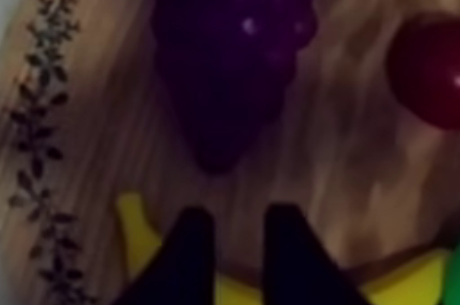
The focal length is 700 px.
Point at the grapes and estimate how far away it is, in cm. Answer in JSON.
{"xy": [234, 17], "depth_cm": 26.6}
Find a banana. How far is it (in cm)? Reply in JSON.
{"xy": [408, 291], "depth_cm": 29.0}
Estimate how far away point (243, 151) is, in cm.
28.8
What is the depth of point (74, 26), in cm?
29.1
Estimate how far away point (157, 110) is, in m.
0.300
